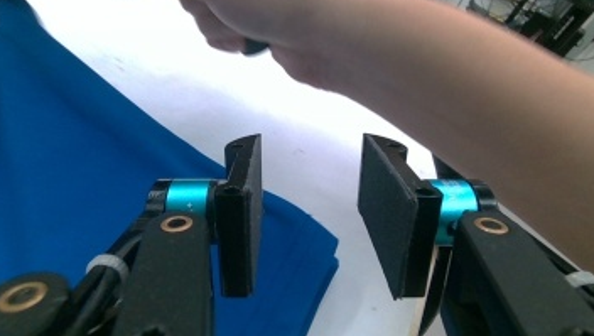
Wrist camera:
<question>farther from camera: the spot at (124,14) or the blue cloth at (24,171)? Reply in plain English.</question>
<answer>The spot at (124,14) is deeper.</answer>
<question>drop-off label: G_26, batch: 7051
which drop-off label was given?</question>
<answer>G_26</answer>
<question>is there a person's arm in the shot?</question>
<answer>Yes, a bare arm reaches in from the right.</answer>
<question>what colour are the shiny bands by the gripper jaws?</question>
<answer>They're teal.</answer>
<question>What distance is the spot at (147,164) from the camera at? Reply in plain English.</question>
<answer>19.4 cm or so.</answer>
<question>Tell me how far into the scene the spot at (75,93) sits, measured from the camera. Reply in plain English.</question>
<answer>About 21.0 cm.</answer>
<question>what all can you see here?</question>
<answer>A blue cloth, a white surface, a person's arm and hand holding something dark, and the gripper's two black jaws.</answer>
